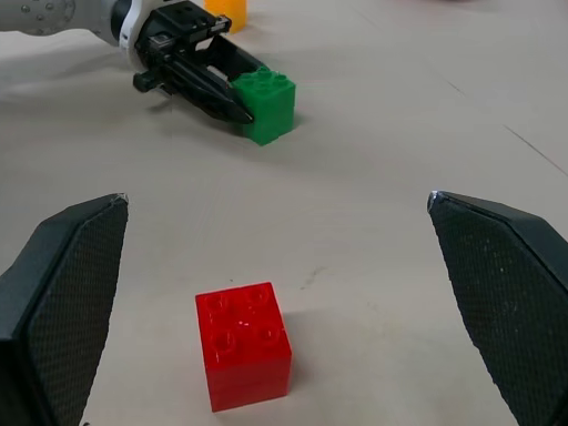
0.074 m wide hole, the red cube located at <244, 336> pass or not
[A] No
[B] Yes
Answer: [B]
How do the red cube located at <244, 336> and the green cube located at <266, 92> compare, which is closer to the camera?
[A] the green cube
[B] the red cube
Answer: [B]
Q: distance between the red cube located at <244, 336> and the green cube located at <266, 92>?
[A] 0.29 m
[B] 0.17 m
Answer: [B]
Give me a length estimate for the red cube located at <244, 336>.
[A] 0.07 m
[B] 0.04 m
Answer: [B]
